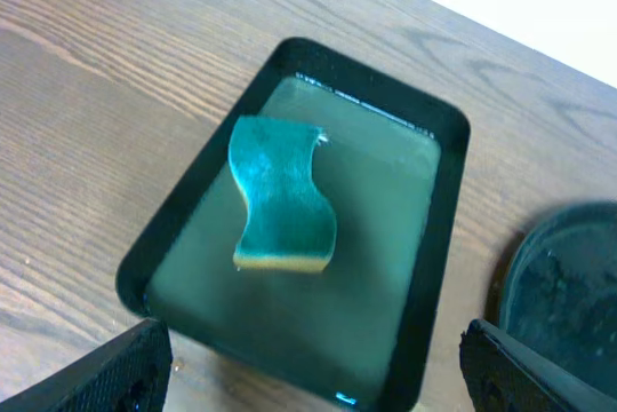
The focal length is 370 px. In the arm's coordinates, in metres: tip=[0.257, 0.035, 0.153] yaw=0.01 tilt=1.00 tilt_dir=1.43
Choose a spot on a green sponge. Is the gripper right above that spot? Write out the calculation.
Green sponge: pixel (289, 232)
Spot straight below the gripper: (253, 386)
Error right in the picture ≈ 0.012 m
Error up in the picture ≈ 0.091 m
Picture right, in the arm's axes = (cos(yaw), sin(yaw)) = (cos(0.01), sin(0.01)) = (1.000, 0.010)
Picture up, in the arm's axes = (-sin(yaw), cos(yaw)) = (-0.010, 1.000)
Move = error right × picture right + error up × picture up = 0.012 × (1.000, 0.010) + 0.091 × (-0.010, 1.000) = (0.011, 0.091) m
Goal = tip + move = (0.257, 0.035) + (0.011, 0.091) = (0.268, 0.126) m
Distance to move = √(0.011² + 0.091²) = 0.092 m
Lined up (within 0.02 m)? 0.092 ≥ 0.02, so no
